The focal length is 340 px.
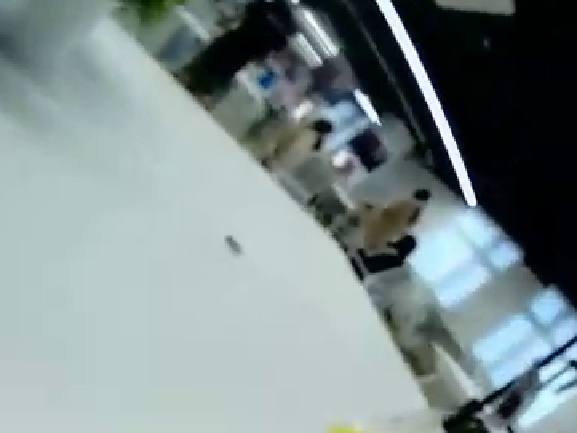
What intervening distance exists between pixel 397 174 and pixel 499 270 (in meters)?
2.70

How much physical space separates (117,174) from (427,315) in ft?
15.10

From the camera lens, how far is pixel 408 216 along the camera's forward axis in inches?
127.98

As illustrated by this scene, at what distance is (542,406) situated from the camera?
2.58 meters

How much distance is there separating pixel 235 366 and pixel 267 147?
272.9cm

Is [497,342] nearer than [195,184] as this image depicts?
No

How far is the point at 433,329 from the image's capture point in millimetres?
4014

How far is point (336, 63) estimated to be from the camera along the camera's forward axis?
3.10m

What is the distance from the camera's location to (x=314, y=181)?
2862 mm

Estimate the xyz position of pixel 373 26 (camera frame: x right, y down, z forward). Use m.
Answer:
(0.996, -2.933, 4.389)

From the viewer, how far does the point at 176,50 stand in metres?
2.69

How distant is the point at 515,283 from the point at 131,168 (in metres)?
4.83

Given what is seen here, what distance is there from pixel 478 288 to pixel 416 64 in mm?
3192

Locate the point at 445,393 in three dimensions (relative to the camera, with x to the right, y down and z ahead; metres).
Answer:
(0.972, 1.135, 1.753)

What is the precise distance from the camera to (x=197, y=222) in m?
0.46

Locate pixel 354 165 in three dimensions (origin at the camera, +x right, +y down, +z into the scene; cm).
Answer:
(70.9, -58.2, 370.8)

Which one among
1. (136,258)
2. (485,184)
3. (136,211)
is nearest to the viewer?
(136,258)

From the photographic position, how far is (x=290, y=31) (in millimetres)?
2363

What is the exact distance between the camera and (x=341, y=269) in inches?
40.72

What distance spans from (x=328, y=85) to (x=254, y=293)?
3.10 meters

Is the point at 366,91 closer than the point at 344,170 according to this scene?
No

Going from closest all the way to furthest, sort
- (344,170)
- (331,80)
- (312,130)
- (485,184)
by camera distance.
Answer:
(312,130)
(331,80)
(344,170)
(485,184)

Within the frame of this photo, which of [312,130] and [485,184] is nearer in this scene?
[312,130]
